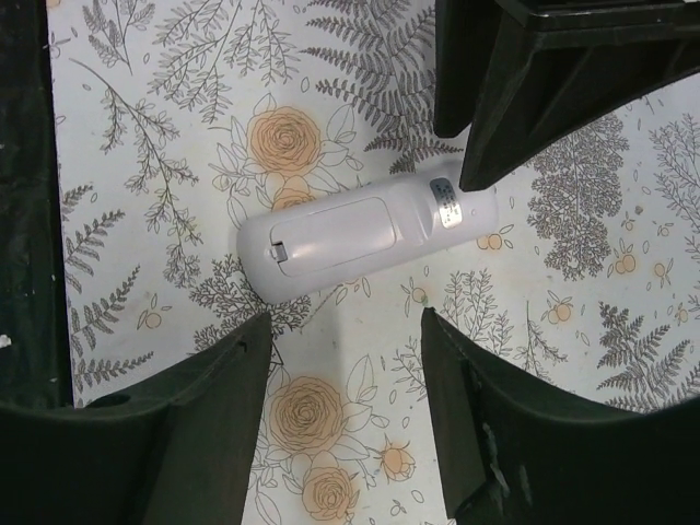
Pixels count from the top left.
Tell me: the point at (163, 200) or the point at (558, 129), which is nearer the camera?
The point at (558, 129).
depth from camera for the point at (136, 125)
A rough figure will do.
22 cm.
how far behind the point at (34, 342), depth-wise, is the point at (579, 330)? A rough figure will do.
6 cm.
I need to know: is the point at (465, 424) nearer the camera than the point at (399, 223) is?
Yes.
Give the 3D distance separating the point at (34, 342) and the point at (465, 424). A rough figure will do.
21 cm.
